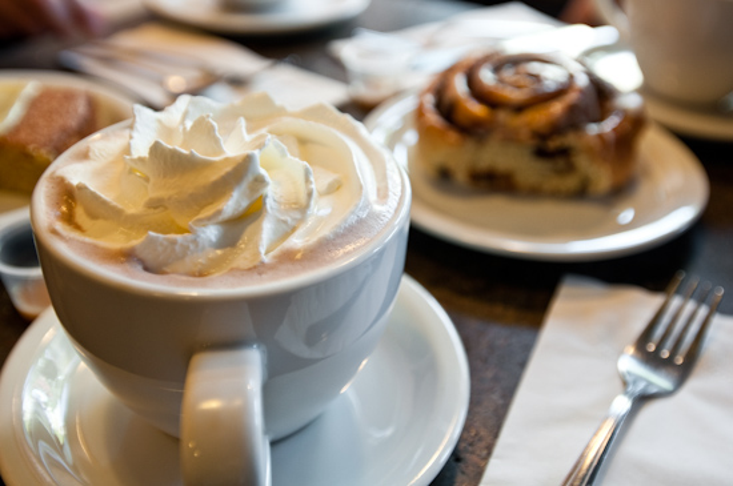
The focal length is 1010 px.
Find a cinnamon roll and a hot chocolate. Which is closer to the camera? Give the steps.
Cinnamon roll: at (528, 127), depth ≈ 49.2 cm
Hot chocolate: at (221, 193), depth ≈ 32.1 cm
Depths: 32.1 < 49.2
Answer: hot chocolate
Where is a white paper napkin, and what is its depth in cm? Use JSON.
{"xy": [219, 57], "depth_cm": 59.8}
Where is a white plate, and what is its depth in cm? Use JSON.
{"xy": [549, 216], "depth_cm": 48.3}
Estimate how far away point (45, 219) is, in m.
0.319
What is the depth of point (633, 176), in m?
0.503
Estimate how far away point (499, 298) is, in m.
0.424
